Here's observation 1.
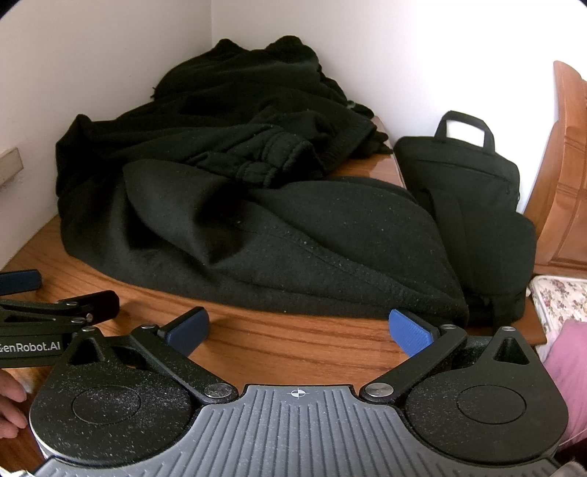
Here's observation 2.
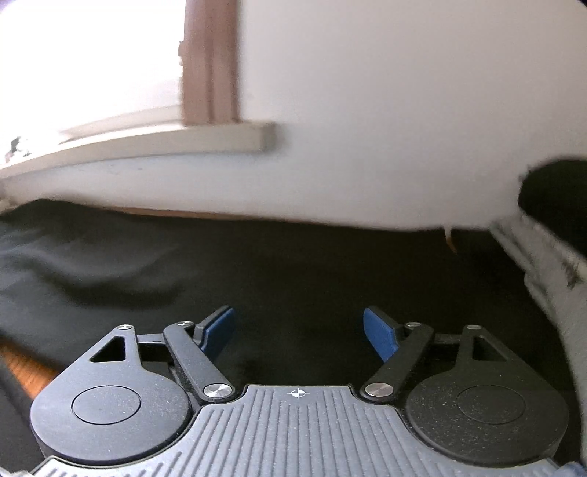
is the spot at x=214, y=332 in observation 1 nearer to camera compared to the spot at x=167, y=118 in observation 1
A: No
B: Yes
B: Yes

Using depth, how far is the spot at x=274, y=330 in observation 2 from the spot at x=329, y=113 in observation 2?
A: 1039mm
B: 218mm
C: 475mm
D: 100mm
B: 218mm

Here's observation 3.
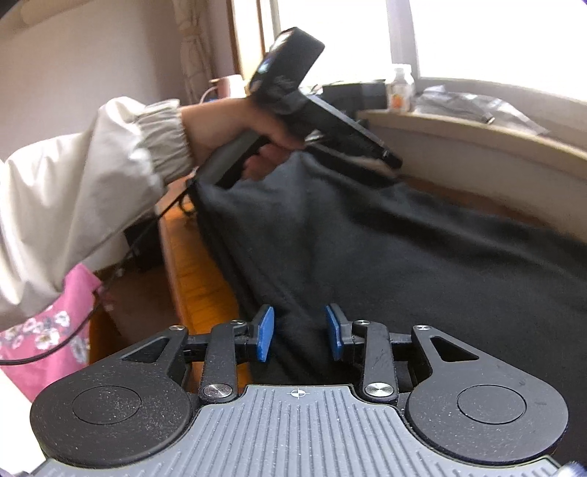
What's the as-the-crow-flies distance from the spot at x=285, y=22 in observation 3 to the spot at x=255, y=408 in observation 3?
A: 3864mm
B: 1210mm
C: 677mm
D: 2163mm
B: 1210mm

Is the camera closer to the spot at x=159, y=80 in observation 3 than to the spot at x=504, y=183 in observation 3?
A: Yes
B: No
B: No

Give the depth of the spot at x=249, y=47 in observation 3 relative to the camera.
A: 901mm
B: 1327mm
A: 901mm

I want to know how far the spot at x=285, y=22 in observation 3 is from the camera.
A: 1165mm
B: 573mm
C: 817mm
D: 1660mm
C: 817mm

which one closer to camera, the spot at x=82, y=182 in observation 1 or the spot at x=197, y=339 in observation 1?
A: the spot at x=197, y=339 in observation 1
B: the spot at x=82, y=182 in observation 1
A: the spot at x=197, y=339 in observation 1

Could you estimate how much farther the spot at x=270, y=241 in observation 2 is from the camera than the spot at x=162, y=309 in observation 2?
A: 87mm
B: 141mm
A: 87mm

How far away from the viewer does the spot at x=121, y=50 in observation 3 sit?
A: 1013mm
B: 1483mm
A: 1013mm

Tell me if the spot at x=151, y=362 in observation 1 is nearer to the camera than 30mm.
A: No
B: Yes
A: No

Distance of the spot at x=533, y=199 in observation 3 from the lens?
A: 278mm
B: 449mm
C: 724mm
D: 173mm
A: 278mm

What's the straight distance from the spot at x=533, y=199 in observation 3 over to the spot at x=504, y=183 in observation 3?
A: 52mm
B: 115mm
A: 52mm

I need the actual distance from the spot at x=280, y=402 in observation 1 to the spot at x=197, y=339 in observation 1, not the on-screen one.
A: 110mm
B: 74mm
B: 74mm

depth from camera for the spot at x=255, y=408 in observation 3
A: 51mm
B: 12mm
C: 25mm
A: 51mm

